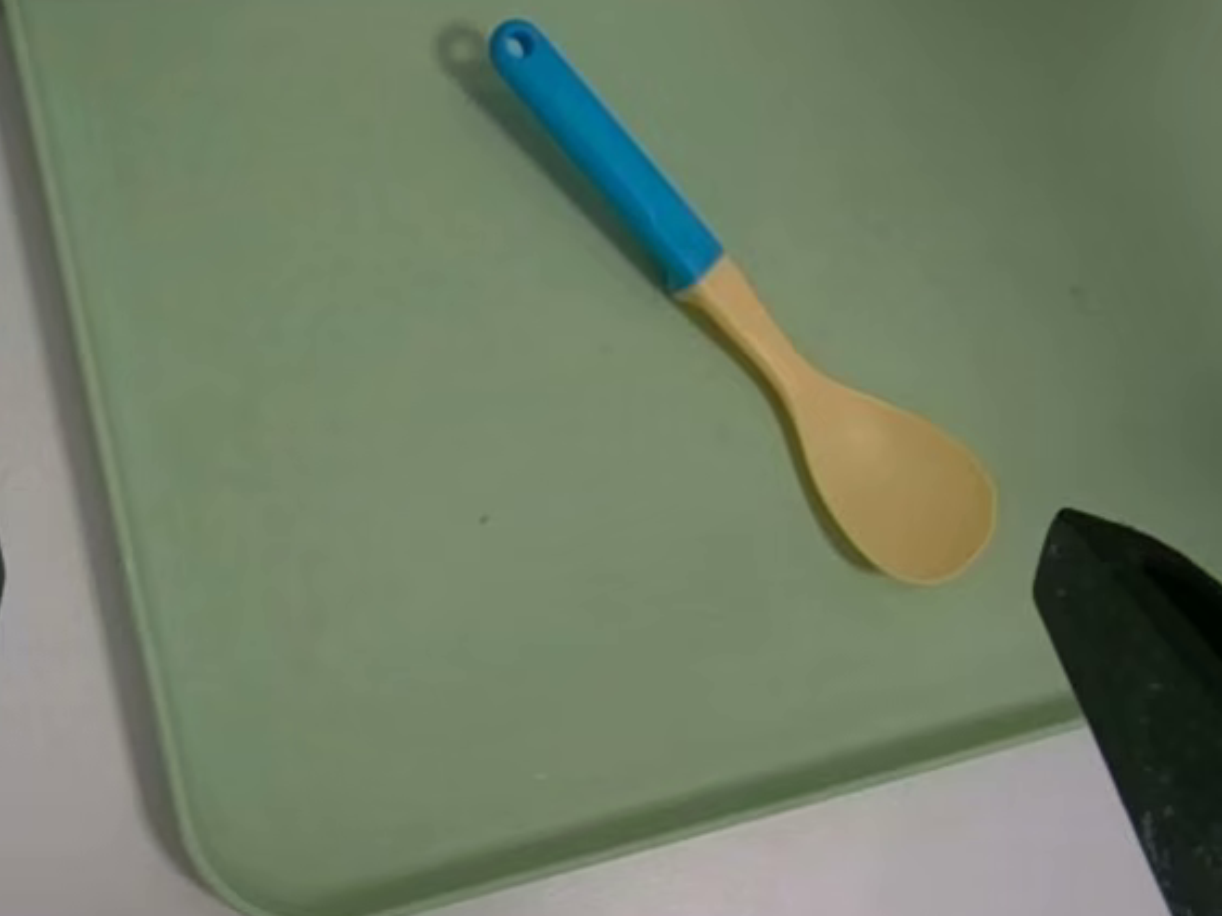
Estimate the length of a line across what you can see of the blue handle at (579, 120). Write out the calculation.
True size: about 7.7 cm
Endpoints: (504, 25), (703, 277)
Size in pixels = sqrt((703 - 504)^2 + (277 - 25)^2) = 321 px
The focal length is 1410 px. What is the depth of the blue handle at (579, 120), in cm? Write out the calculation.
Depth = focal length * true size / size in pixels = 1410 * 7.7 / 321 = 33.8 cm
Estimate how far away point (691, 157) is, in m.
0.359
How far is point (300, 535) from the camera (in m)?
0.332
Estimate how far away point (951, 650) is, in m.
0.372
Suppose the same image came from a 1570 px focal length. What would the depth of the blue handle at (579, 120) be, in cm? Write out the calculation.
Depth = focal length * true size / size in pixels = 1570 * 7.7 / 321 = 37.7 cm
